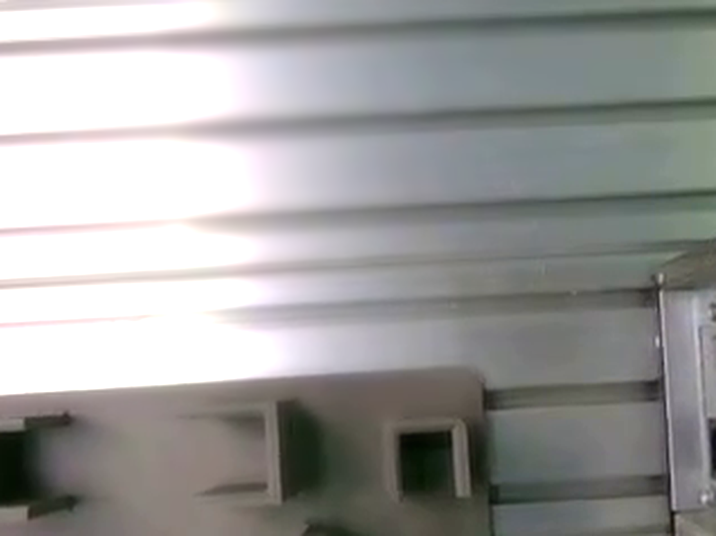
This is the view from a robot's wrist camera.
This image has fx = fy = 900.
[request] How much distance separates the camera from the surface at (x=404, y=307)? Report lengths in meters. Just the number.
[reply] 0.376
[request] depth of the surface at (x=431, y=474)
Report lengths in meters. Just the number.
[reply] 0.352
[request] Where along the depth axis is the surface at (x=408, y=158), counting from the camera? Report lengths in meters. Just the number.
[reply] 0.384
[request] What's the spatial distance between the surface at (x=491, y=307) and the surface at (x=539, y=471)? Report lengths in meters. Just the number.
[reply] 0.072
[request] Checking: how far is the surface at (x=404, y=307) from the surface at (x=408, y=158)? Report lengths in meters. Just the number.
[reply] 0.063
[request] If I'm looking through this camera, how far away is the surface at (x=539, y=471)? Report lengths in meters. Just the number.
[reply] 0.363
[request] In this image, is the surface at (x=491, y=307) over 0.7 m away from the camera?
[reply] nope
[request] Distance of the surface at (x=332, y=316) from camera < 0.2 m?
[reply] nope
